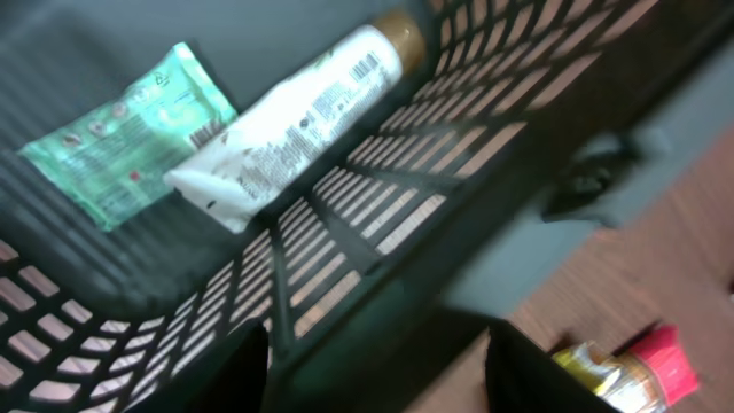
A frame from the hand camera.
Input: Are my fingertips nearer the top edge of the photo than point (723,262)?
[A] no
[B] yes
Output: A
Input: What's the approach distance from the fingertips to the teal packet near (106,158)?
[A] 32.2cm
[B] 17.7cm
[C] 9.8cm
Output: B
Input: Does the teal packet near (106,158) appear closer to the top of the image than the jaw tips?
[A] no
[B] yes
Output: B
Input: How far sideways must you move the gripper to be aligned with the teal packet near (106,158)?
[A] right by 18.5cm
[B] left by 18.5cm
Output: B
